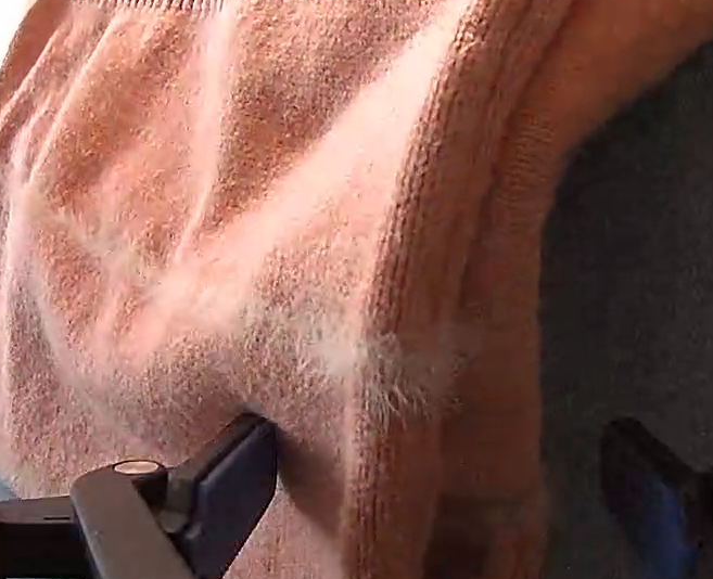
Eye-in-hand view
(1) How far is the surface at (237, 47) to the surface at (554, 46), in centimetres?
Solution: 8.8 cm
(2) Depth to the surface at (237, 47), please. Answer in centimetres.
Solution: 17.7 cm
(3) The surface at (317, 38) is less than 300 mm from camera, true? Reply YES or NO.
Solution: YES
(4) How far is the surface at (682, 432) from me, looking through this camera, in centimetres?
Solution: 15.4 cm
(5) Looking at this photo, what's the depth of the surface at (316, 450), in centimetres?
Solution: 12.6 cm
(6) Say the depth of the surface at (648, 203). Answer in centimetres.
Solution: 16.9 cm
